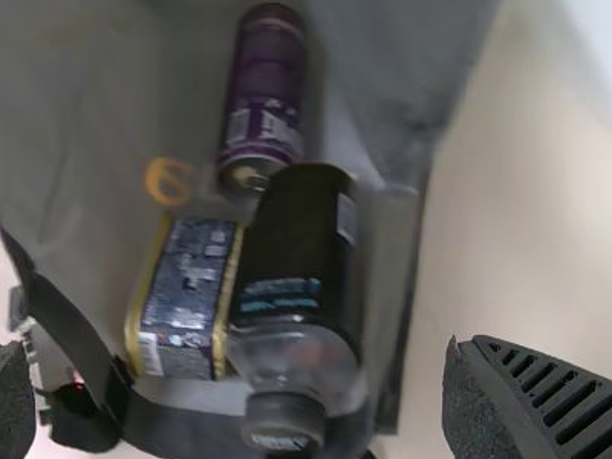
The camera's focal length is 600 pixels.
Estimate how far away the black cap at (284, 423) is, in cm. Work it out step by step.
Physical size ≈ 3.8 cm
Opposite edges: (244, 423), (325, 423)
Apparent size = 325 − 244 = 81 px
Distance = focal length × physical size ÷ apparent size = 600 × 3.8 ÷ 81 = 28.1 cm
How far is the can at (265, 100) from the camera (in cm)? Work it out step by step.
Physical size ≈ 4.9 cm
Opposite edges: (227, 98), (301, 102)
Apparent size = √((301 − 227)² + (102 − 98)²) = 74 px
Distance = focal length × physical size ÷ apparent size = 600 × 4.9 ÷ 74 = 39.7 cm
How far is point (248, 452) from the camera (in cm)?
32.7
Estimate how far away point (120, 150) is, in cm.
38.4
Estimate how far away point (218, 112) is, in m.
0.435
